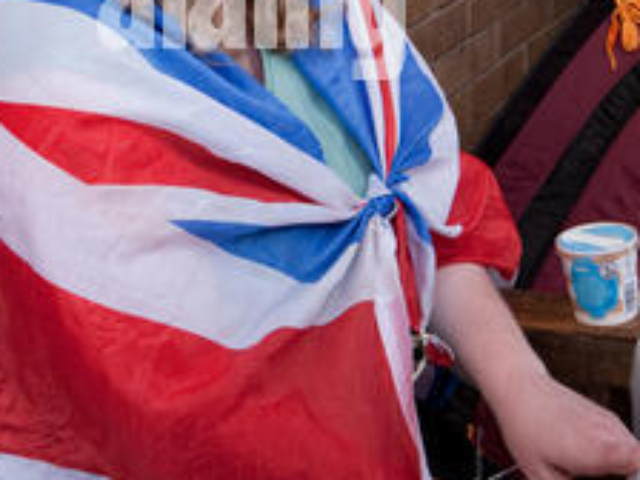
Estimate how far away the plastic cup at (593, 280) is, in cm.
168.5
